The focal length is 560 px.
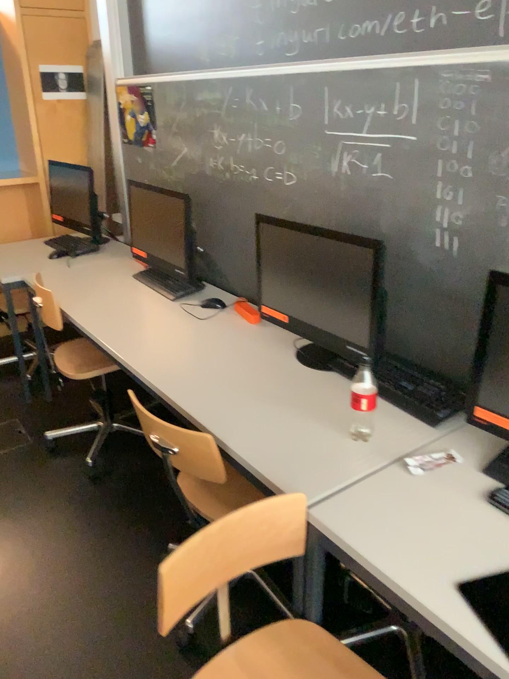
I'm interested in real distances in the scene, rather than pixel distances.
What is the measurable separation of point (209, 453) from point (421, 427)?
0.58 m

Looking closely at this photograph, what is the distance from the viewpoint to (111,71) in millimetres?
3566

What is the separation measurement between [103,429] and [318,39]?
1971 millimetres

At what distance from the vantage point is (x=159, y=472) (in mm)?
2523

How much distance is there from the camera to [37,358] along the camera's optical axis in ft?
11.0

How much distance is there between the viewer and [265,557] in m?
1.24

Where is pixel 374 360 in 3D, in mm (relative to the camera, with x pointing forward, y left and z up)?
(1808, -386, -92)

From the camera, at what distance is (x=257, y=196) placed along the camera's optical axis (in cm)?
232

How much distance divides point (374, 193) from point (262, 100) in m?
0.66

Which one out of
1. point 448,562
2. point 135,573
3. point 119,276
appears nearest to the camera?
point 448,562

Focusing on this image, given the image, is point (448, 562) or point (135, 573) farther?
point (135, 573)

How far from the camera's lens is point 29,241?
3.70 m

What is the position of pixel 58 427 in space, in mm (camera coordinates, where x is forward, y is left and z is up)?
(2904, 1005, -489)

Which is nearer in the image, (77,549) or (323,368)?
(323,368)

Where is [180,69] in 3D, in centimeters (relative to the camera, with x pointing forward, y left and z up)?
(273, 35, 127)

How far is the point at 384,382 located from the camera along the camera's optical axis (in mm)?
1717

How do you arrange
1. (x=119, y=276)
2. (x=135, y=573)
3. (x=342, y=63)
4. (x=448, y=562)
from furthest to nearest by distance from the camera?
(x=119, y=276), (x=135, y=573), (x=342, y=63), (x=448, y=562)

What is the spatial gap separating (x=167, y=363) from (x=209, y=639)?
0.87 metres

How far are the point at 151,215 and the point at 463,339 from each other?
64.2 inches

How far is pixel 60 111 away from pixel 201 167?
5.88ft

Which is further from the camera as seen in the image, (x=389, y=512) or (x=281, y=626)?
(x=281, y=626)

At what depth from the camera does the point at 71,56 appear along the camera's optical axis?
3.72 meters

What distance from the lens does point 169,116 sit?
2.73m
